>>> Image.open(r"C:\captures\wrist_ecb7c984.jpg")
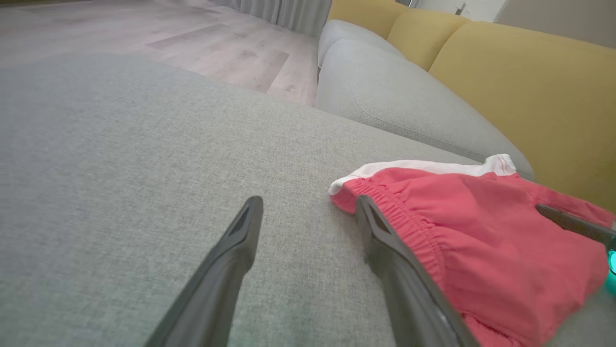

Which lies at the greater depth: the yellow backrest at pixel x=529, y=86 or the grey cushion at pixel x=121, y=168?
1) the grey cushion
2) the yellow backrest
2
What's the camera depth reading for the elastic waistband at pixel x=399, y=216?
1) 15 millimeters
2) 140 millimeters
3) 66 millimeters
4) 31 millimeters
2
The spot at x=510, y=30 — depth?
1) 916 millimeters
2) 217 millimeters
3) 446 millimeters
1
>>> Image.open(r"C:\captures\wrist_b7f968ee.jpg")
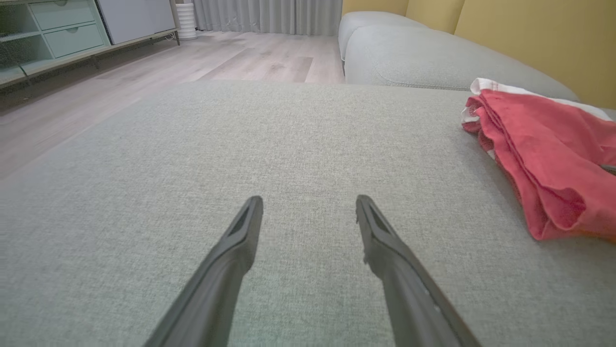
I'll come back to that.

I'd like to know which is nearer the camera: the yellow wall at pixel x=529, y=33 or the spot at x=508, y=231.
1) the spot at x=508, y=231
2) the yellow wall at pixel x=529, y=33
1
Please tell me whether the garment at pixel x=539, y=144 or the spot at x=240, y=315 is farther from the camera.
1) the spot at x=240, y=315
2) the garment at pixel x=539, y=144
2
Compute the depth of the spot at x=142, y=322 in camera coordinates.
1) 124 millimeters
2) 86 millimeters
1
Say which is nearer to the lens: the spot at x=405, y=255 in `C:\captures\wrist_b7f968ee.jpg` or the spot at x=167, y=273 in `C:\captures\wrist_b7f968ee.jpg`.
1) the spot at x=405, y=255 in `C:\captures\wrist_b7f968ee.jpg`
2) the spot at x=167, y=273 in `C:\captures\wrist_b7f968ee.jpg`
1
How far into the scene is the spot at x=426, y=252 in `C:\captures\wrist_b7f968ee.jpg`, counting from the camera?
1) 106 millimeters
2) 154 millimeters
2
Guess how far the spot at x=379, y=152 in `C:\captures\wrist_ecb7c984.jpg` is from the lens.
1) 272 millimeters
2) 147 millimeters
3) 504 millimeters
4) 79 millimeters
1
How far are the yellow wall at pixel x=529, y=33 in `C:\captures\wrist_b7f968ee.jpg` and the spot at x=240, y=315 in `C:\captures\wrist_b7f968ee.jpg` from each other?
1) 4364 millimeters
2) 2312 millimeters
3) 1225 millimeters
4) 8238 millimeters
3
